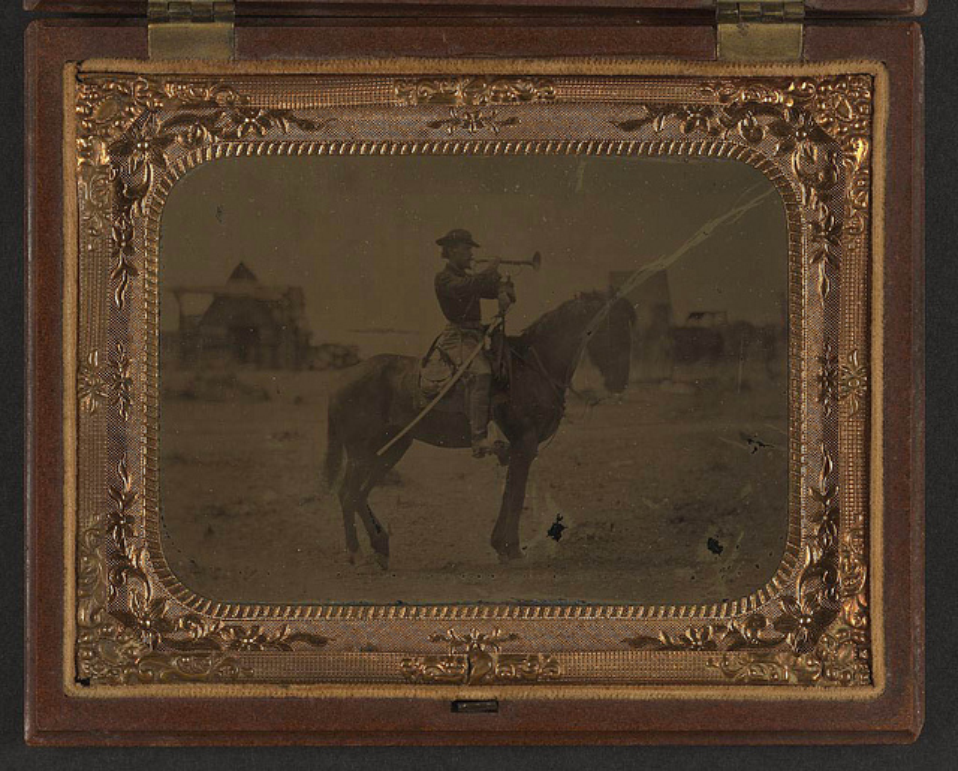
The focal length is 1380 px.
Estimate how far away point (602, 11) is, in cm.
18.6
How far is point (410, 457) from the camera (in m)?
0.186
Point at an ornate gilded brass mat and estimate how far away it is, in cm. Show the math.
Location: (280, 337)
Edge pixels: (71, 379), (867, 373)
Span in the image = sqrt((867 - 71)^2 + (379 - 373)^2) = 796 px
Real span: about 10.7 cm
Depth = focal length * real span / span in the image = 1380 * 10.7 / 796 = 18.6 cm
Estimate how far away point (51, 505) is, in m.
0.186
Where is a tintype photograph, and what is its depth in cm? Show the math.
Location: (473, 381)
Edge pixels: (159, 381), (788, 381)
Span in the image = 788 - 159 = 629 px
Real span: about 8.5 cm
Depth = focal length * real span / span in the image = 1380 * 8.5 / 629 = 18.6 cm
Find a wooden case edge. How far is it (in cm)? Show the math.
Location: (512, 717)
Edge pixels: (26, 455), (916, 455)
Span in the image = 916 - 26 = 890 px
Real span: about 12.1 cm
Depth = focal length * real span / span in the image = 1380 * 12.1 / 890 = 18.8 cm
